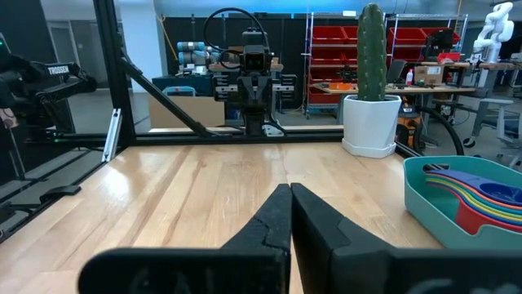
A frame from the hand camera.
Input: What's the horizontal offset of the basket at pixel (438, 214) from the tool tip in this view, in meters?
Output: right by 0.217 meters
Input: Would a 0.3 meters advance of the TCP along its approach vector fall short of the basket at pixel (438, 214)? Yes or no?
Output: no
